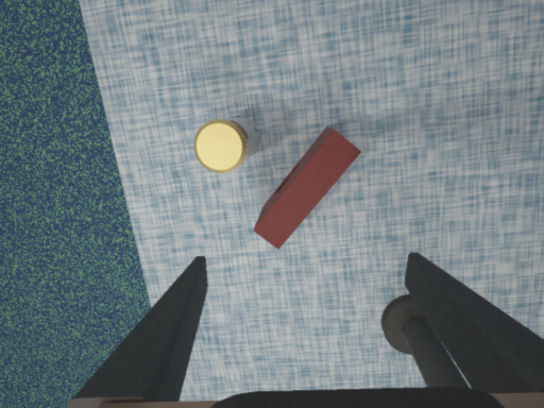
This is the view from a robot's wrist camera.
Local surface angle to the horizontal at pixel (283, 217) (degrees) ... 0 deg
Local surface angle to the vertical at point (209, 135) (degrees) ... 90 deg
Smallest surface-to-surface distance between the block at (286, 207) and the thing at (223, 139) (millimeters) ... 53mm
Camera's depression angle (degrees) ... 75 deg
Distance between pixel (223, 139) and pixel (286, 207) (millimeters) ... 99mm
